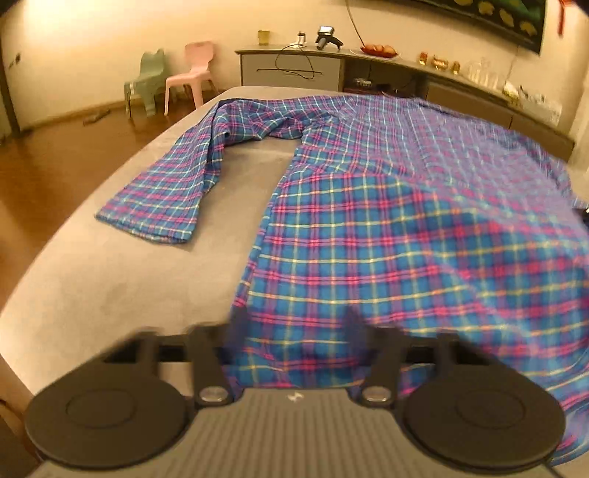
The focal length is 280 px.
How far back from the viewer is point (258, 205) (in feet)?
0.860

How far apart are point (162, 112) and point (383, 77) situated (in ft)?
5.567

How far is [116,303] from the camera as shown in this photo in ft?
0.623

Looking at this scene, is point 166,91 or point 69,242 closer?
point 69,242

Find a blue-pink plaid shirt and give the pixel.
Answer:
[405, 206]

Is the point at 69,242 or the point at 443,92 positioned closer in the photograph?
the point at 69,242

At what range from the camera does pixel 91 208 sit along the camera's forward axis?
0.270 meters

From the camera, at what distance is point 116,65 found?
170.7 centimetres

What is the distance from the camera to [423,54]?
124.7 centimetres

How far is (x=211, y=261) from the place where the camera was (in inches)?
8.54

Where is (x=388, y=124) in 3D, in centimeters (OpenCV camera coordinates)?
(15.2, -20.9, 40.0)

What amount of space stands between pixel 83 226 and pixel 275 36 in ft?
6.039

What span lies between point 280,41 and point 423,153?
5.627 feet

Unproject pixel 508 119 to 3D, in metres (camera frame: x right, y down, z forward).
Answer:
(1.224, -0.758, 1.090)

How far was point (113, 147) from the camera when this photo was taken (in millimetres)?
1560

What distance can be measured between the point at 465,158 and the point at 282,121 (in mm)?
278

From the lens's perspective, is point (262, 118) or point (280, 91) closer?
point (262, 118)

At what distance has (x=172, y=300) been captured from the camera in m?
0.192
